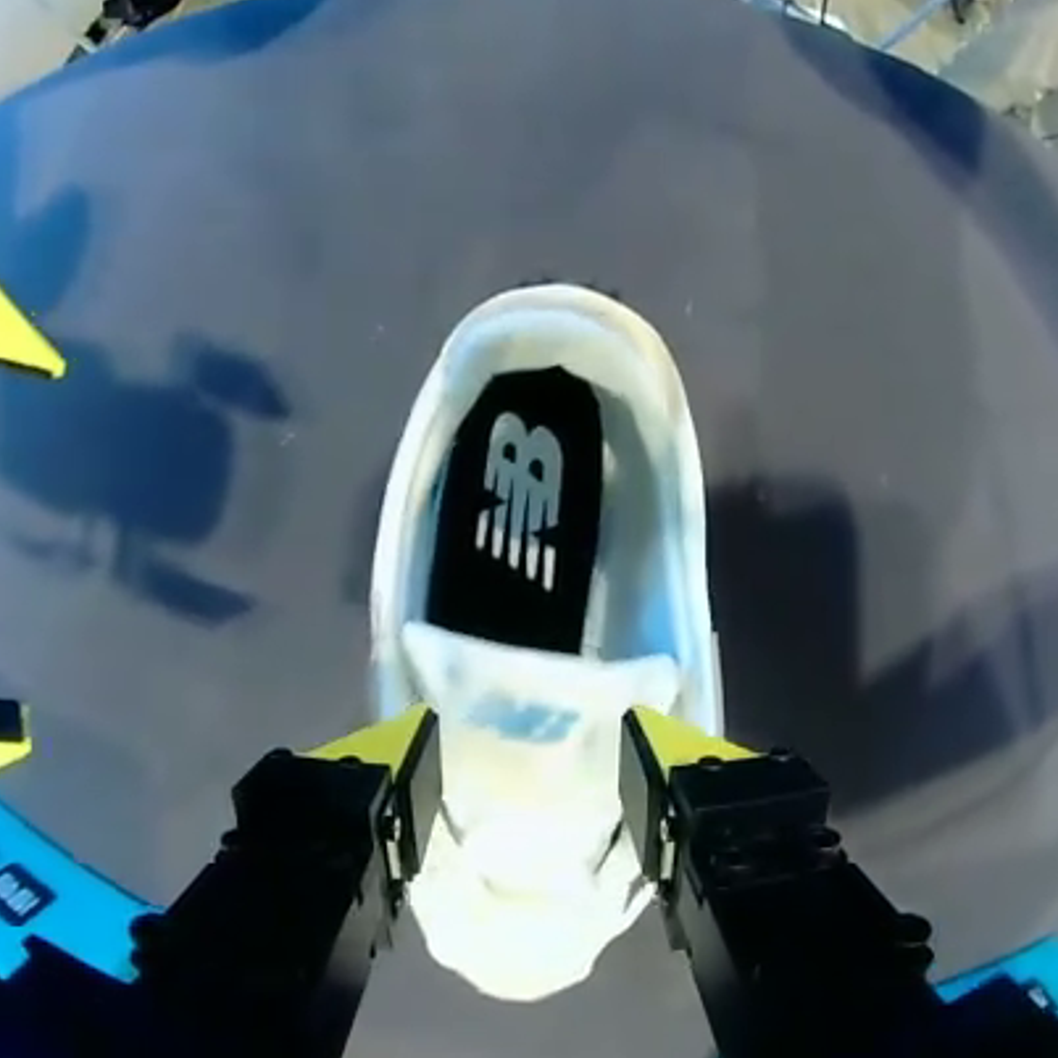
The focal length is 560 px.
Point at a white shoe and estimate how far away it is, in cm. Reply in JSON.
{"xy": [540, 556], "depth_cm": 18.7}
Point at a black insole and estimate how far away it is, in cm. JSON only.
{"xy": [522, 477], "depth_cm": 18.1}
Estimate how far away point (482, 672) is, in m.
0.119
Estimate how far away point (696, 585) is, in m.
0.138
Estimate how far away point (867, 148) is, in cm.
21.5
